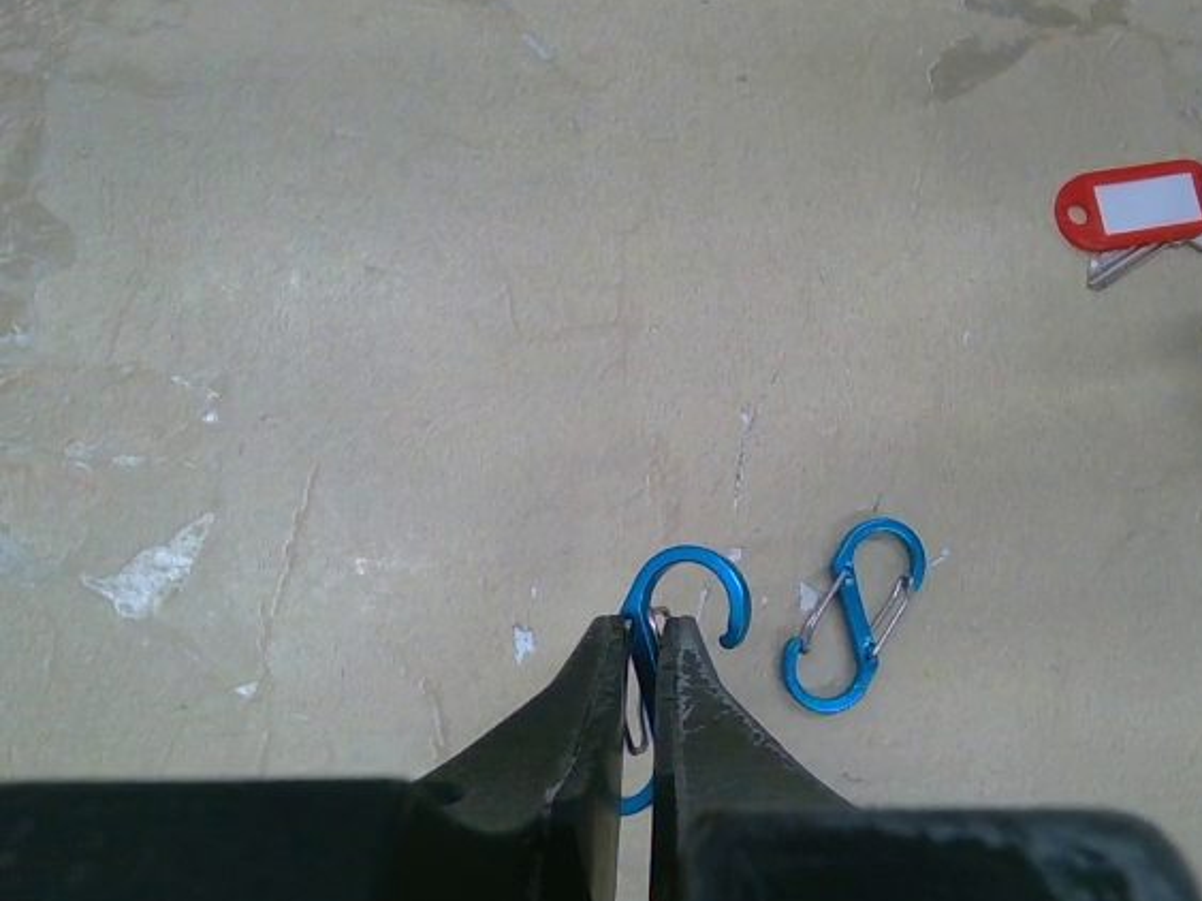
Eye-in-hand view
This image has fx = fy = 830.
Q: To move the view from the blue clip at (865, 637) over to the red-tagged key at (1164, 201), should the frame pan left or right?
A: right
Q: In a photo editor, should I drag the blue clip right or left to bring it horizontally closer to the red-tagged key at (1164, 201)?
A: right
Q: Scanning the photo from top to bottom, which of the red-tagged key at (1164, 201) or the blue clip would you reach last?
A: the blue clip
